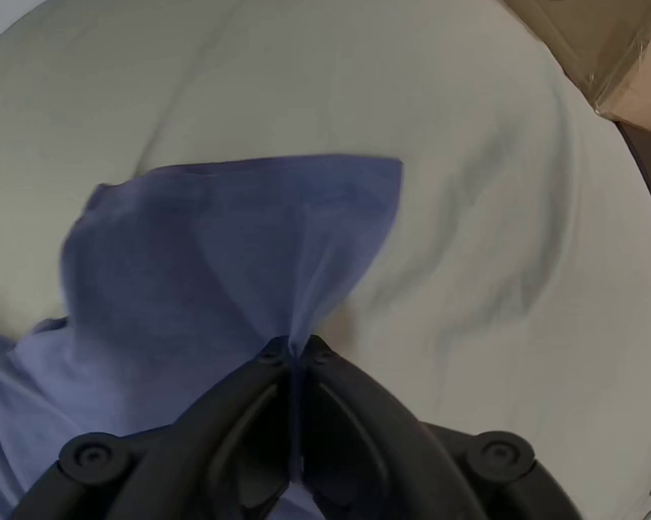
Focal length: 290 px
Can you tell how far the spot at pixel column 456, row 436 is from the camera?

0.062 meters

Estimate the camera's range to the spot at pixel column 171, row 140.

0.138 meters

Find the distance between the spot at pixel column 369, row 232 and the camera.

0.129 meters

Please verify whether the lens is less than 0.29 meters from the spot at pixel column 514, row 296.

yes

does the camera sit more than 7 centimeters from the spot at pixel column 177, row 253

yes

